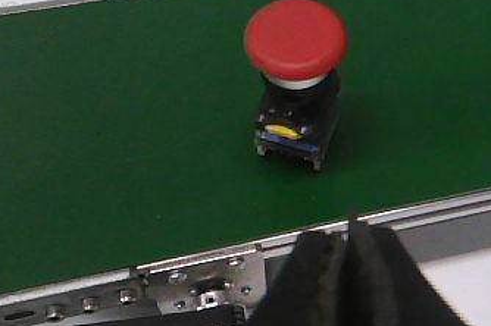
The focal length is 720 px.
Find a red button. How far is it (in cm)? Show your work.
Position in the image: (297, 40)
Endpoints: (244, 38), (346, 38)
Size in pixels = 346 − 244 = 102 px
Real size ≈ 3.7 cm
Distance from the camera = focal length × real size ÷ size in pixels = 720 × 3.7 ÷ 102 = 26.1 cm
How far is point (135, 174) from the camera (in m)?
0.32
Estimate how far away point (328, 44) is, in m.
0.26
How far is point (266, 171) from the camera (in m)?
0.32
